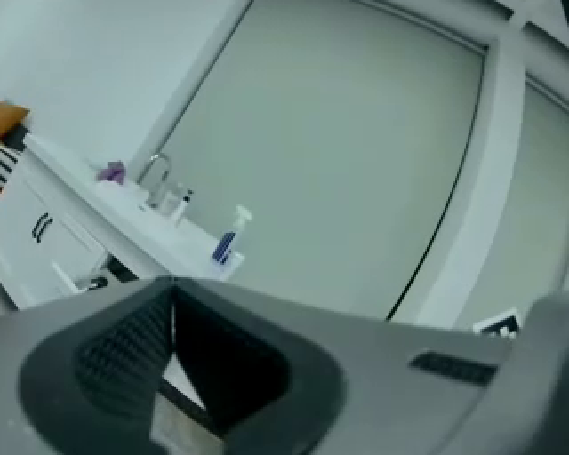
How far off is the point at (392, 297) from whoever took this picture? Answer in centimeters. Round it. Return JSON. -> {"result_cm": 148}
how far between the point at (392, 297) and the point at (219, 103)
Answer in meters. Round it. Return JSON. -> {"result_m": 1.39}
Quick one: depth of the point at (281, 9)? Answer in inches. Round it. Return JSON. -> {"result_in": 56}
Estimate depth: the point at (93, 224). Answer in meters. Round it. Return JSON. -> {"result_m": 0.77}
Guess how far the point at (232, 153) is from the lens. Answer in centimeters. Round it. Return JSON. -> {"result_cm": 143}
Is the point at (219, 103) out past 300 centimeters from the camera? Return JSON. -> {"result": false}
